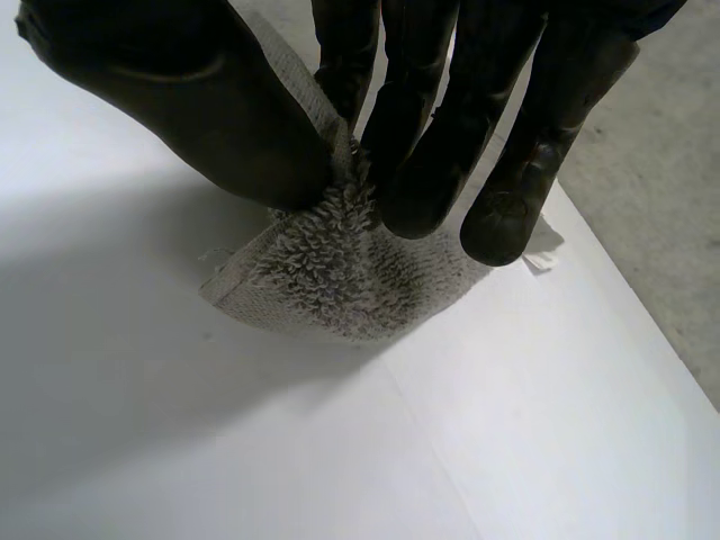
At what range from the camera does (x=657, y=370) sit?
0.530 m

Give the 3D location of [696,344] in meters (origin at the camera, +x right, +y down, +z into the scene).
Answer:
(0.445, 0.103, 0.573)

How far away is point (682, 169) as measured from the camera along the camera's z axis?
0.547 m

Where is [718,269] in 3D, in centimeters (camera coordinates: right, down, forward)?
(45.0, 0.4, 54.5)

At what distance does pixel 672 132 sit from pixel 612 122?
6.9cm

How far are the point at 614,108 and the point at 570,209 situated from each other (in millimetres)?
140

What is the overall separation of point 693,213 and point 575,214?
0.134 meters

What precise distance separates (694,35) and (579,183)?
20.4 cm

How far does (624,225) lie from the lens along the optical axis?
0.595 m

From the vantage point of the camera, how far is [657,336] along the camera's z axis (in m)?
0.576

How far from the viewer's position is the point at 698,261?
1.823 feet

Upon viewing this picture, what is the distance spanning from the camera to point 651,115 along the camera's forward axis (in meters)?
0.554

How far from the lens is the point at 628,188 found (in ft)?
1.916

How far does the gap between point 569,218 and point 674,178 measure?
0.131m

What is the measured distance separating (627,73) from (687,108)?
0.274 ft

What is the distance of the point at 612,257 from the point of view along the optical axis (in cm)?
60.9

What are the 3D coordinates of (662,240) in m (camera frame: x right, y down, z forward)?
(0.399, -0.034, 0.573)

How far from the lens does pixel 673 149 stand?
54.8 centimetres
